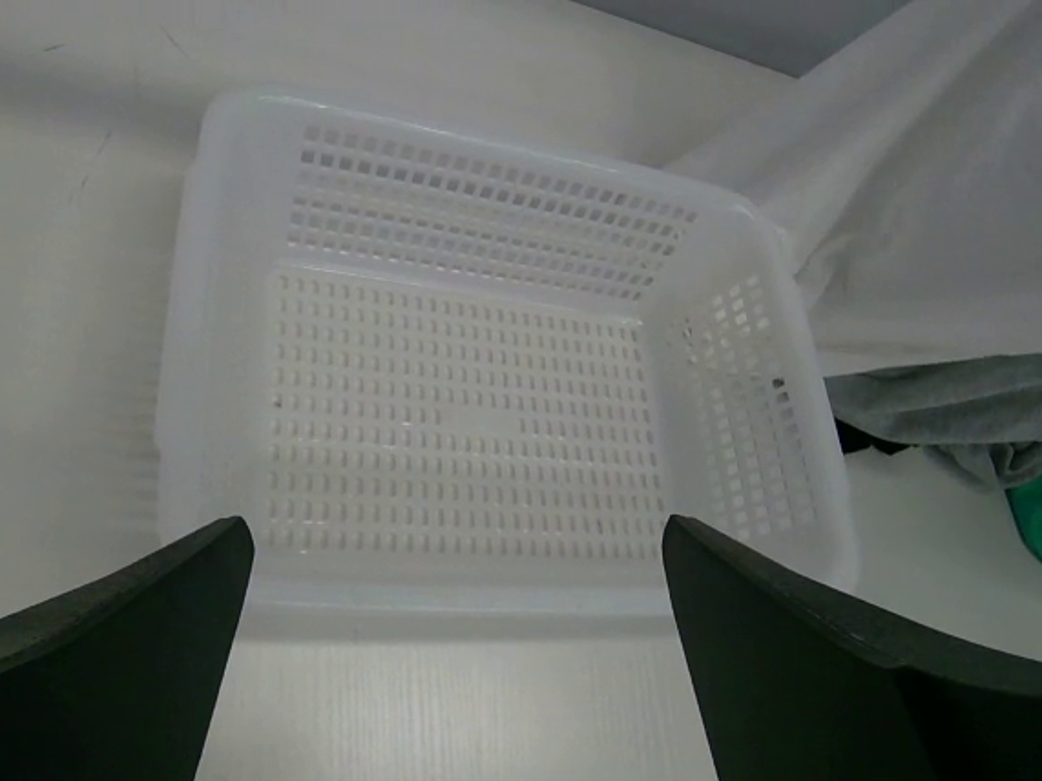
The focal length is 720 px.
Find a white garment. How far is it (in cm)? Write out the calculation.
Position in the image: (893, 168)
Edges: (854, 42), (854, 371)
Span in pixels = 371 - 42 = 329 px
True span ≈ 21.2 cm
Depth = focal length × true span / span in pixels = 720 × 21.2 / 329 = 46.4 cm
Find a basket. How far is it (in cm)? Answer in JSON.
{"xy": [460, 360], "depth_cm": 45.4}
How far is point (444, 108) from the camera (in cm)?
53.8
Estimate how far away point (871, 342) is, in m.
0.503
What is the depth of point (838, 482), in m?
0.390
